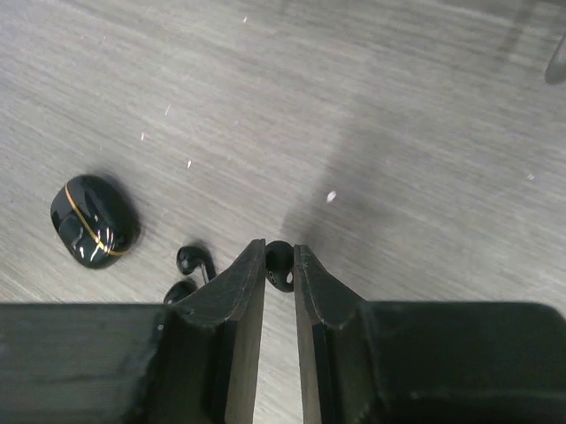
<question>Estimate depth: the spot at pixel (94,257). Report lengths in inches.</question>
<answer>7.6 in</answer>
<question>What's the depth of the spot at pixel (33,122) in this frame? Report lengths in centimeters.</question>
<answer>22.3 cm</answer>
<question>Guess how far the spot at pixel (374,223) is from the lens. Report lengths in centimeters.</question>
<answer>16.1 cm</answer>
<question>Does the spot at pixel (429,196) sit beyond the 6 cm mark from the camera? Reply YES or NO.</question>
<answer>YES</answer>
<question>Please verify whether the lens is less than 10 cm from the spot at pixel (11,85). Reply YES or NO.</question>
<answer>NO</answer>
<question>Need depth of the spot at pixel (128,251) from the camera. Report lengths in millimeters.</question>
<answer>212 mm</answer>
